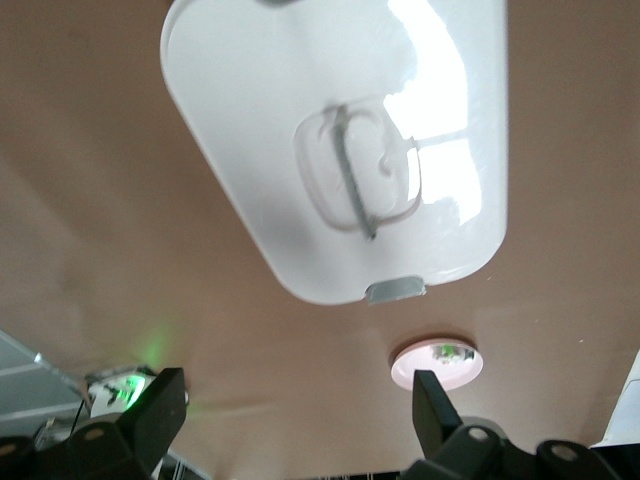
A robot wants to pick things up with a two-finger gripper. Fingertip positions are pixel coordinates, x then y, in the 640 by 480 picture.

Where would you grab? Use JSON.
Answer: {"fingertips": [[332, 186], [368, 176]]}

